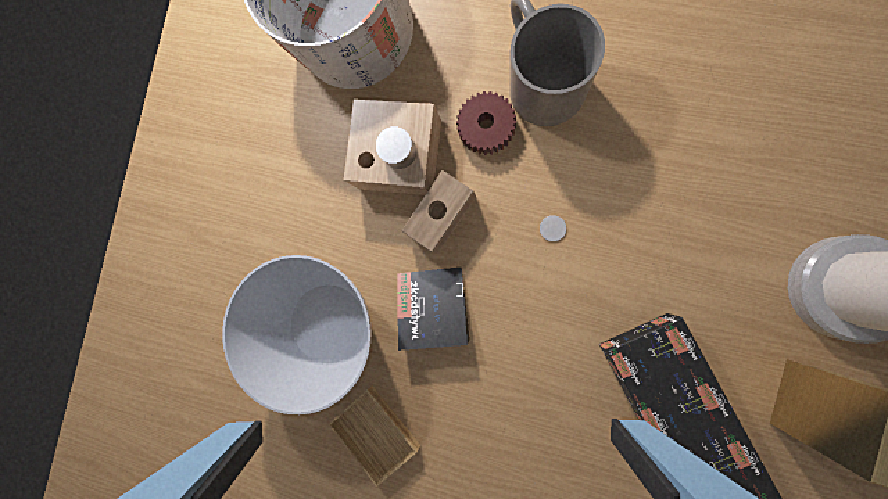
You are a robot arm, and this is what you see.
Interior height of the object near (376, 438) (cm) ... 1.4
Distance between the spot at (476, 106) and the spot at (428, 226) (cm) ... 12.6
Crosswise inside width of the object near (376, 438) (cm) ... 5.0
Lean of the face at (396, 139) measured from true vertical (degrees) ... 90
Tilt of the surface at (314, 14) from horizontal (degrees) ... 1
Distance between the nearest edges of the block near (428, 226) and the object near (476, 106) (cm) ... 3.5
